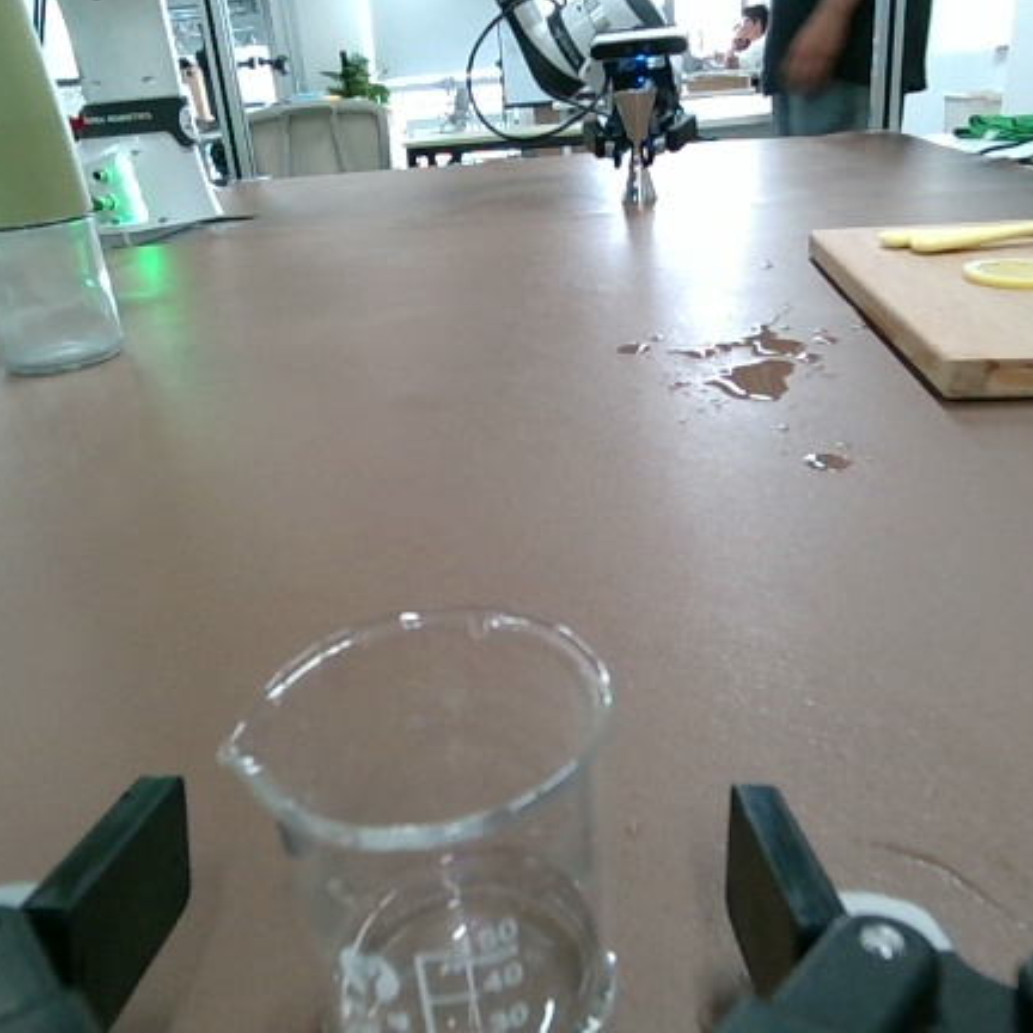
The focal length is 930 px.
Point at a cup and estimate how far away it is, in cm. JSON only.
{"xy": [417, 752], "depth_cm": 19.9}
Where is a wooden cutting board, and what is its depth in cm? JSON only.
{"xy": [981, 340], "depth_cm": 38.3}
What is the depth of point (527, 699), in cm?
21.3
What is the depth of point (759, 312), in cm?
52.4
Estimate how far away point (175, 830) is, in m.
0.14
